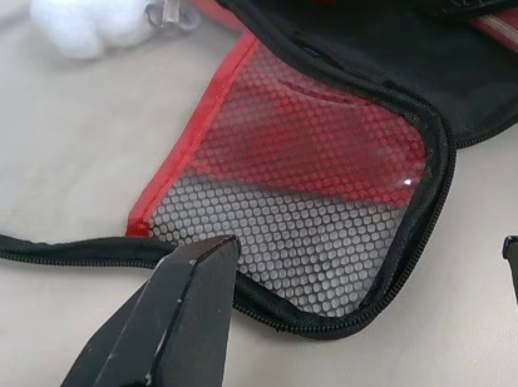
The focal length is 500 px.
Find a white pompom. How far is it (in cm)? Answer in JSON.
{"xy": [89, 8], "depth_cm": 25.8}
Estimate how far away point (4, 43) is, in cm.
28.3
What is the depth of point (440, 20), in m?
0.260
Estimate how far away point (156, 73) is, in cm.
26.3
